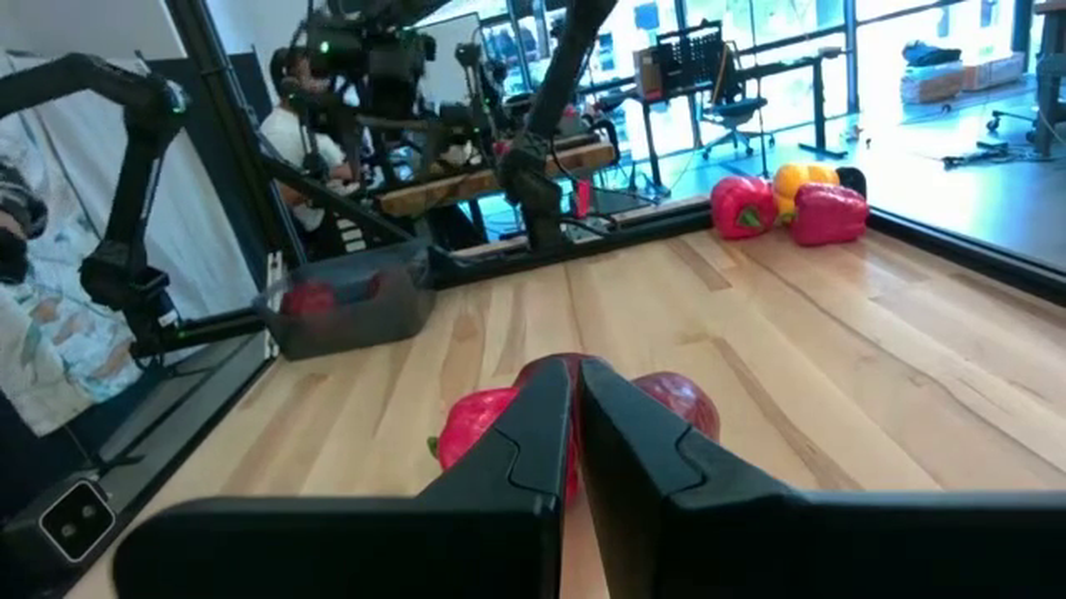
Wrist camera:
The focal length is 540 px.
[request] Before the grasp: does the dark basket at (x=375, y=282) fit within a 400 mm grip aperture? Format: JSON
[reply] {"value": true}
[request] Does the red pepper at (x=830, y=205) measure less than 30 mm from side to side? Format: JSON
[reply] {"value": false}
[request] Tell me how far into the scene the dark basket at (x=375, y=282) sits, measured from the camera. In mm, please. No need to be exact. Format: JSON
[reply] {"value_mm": 633}
